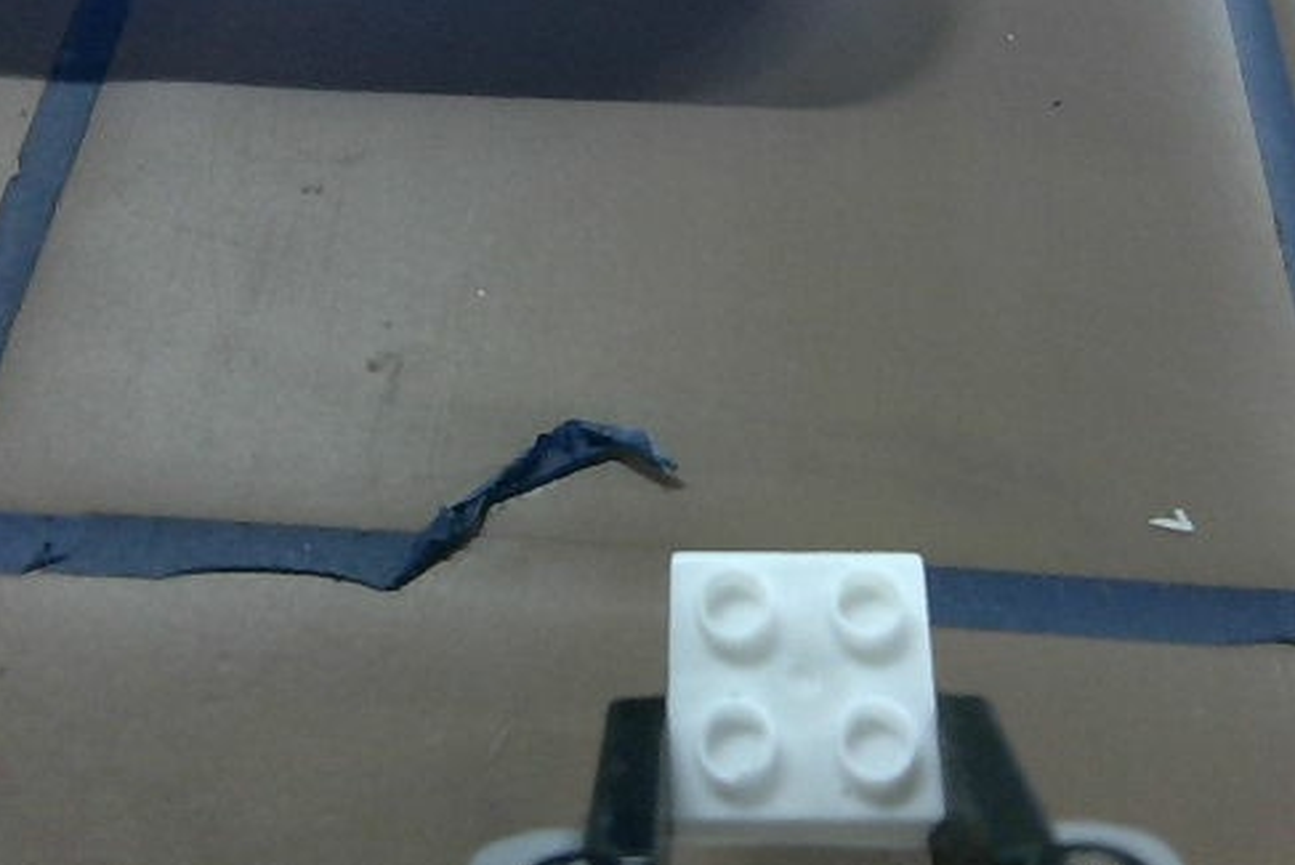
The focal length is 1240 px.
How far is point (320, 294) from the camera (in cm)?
21.9
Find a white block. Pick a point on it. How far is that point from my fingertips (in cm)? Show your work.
Where the fingertips would meet: pixel (798, 776), depth ≈ 16.0 cm
White block: pixel (799, 650), depth ≈ 14.7 cm
Ahead = object depth - fingertip depth = 14.7 - 16.0 = -1.3 cm
Right of the fingertips ≈ -0.1 cm
Down from the fingertips ≈ -2.0 cm
Distance = √(ahead² + right² + down²) = √((-1.3)² + (-0.1)² + (-2.0)²) = 2.4 cm
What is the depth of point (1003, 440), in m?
0.216
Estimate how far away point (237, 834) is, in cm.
17.5
